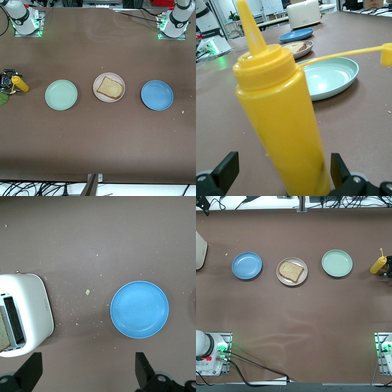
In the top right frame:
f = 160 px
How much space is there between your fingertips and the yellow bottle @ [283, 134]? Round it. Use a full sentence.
The separation between the fingertips and the yellow bottle @ [283, 134] measures 3 inches.

